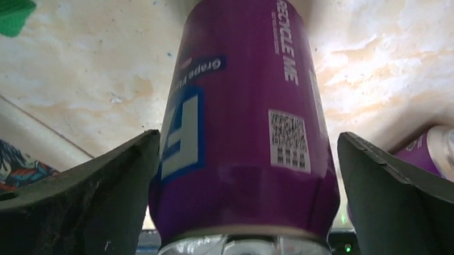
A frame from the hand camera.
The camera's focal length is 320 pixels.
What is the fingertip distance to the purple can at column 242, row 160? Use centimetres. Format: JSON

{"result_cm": 5.7}

